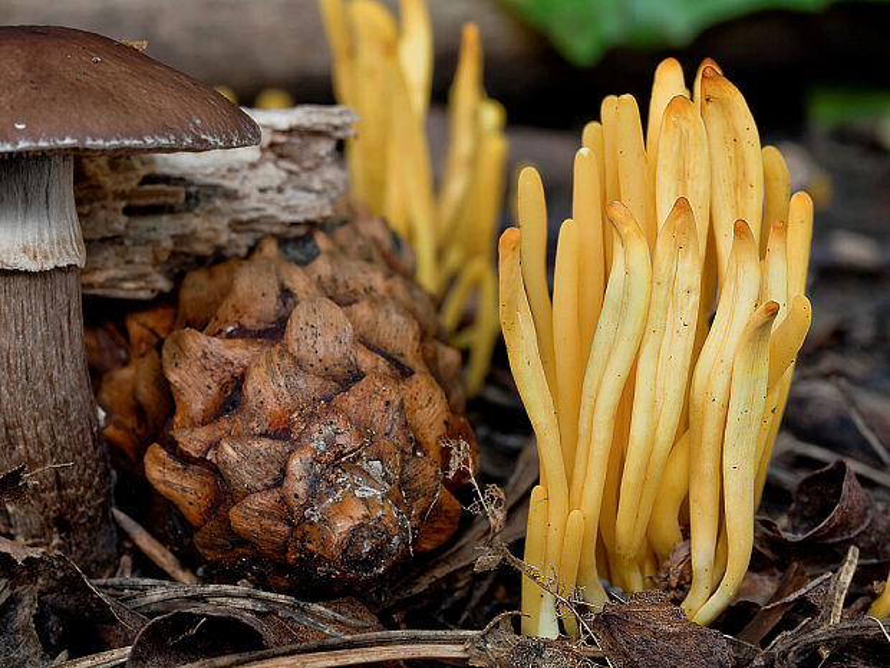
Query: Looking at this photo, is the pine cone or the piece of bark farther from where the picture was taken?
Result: the piece of bark
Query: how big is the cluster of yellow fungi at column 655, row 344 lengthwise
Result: about 73 millimeters
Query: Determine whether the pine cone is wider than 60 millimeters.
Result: no
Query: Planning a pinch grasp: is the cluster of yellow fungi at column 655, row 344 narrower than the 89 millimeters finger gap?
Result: yes
